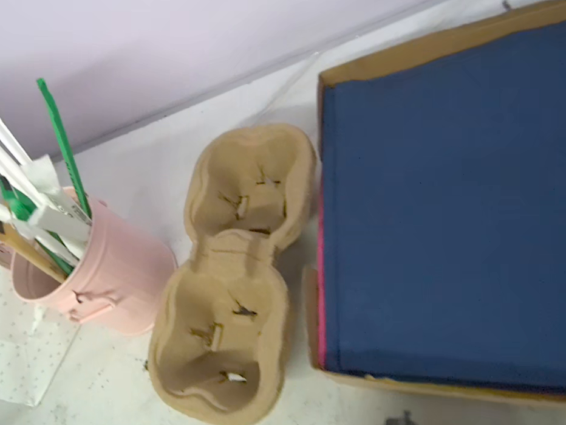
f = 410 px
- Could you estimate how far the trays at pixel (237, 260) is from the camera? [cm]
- 29.5cm.
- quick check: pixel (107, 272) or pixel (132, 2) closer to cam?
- Pixel (107, 272).
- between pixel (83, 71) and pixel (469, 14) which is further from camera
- Pixel (83, 71).
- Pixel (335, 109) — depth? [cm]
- 33.1cm.
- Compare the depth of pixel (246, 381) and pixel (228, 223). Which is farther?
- Pixel (228, 223).
